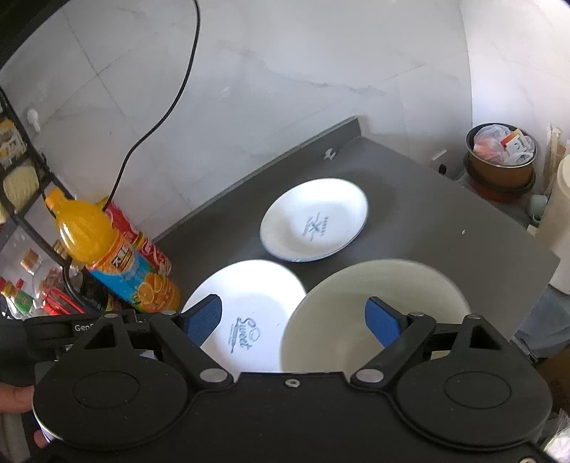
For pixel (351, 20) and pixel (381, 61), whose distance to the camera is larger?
pixel (381, 61)
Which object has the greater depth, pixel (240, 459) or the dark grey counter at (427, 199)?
the dark grey counter at (427, 199)
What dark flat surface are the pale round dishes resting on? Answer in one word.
Counter
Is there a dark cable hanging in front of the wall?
Yes, a dark cable hangs down in front of the wall.
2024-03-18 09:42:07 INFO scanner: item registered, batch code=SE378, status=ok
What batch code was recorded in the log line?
The batch code recorded was SE378.
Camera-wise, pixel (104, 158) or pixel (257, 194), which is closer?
pixel (104, 158)
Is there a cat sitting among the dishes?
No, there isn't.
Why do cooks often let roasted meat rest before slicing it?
Resting helps the meat keep more of its juices when it is cut.
